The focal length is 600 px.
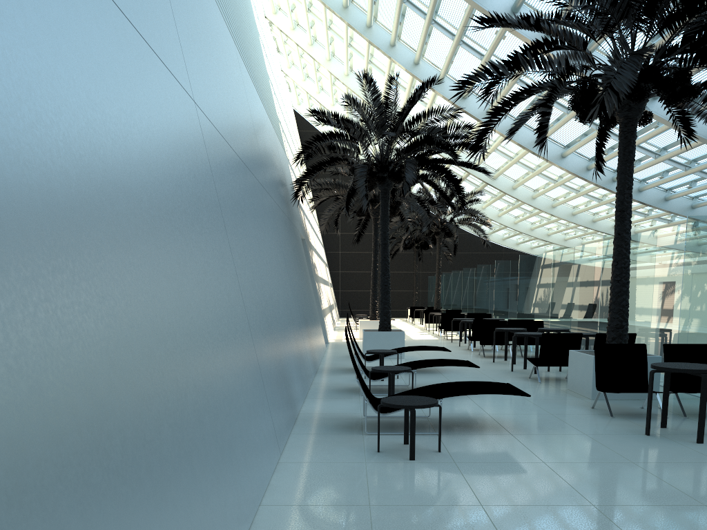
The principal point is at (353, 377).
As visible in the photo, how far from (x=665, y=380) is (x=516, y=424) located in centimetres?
175

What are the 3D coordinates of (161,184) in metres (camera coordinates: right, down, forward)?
(-1.16, -1.17, 3.66)

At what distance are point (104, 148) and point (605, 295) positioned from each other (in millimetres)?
10536

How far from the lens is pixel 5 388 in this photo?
1.64 metres

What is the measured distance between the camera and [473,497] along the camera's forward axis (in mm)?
4571

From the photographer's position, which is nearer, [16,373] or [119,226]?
[16,373]

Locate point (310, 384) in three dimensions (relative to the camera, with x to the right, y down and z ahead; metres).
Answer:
(-0.73, 0.12, 10.12)

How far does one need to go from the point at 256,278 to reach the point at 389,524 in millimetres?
3607

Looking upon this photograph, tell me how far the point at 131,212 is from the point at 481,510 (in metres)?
2.99

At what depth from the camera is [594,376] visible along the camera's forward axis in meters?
8.82

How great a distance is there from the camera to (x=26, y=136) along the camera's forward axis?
207cm

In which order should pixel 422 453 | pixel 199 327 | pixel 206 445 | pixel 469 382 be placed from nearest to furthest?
1. pixel 206 445
2. pixel 199 327
3. pixel 422 453
4. pixel 469 382

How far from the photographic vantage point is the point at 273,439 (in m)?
5.52

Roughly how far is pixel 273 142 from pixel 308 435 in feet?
31.9

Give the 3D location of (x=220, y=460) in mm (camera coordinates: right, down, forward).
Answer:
(-797, 502, 3611)

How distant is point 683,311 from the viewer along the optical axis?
869 centimetres

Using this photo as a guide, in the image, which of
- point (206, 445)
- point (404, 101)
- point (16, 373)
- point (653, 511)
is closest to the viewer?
point (16, 373)

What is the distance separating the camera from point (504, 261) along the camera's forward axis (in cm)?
1977

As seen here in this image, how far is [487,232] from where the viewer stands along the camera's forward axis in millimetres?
38253

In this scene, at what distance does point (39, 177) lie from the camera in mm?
2100

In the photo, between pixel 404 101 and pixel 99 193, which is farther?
pixel 404 101

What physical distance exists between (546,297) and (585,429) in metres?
9.98

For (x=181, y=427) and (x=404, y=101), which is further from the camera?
(x=404, y=101)
